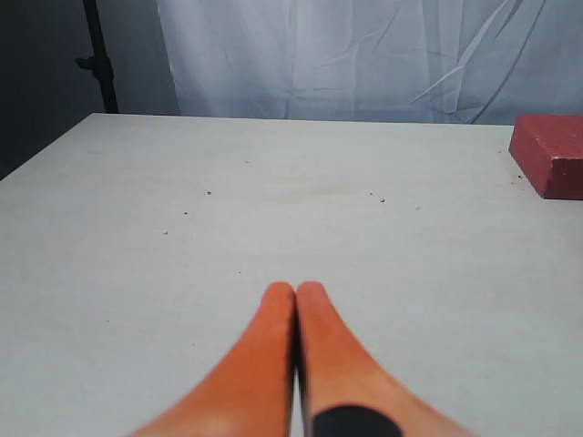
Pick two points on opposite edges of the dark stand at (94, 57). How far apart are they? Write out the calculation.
Physical size: about 4.9 cm
Endpoints: (75, 62), (106, 55)
Size in pixels = sqrt((106 - 75)^2 + (62 - 55)^2) = 32 px
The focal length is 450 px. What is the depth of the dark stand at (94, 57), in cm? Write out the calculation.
Distance from the camera = focal length * physical size / size in pixels = 450 * 4.9 / 32 = 68.9 cm
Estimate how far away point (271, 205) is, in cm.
49.1
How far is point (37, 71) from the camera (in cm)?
80.5
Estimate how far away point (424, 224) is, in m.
0.453
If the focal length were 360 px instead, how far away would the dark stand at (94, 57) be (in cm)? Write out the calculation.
Distance from the camera = focal length * physical size / size in pixels = 360 * 4.9 / 32 = 55.1 cm
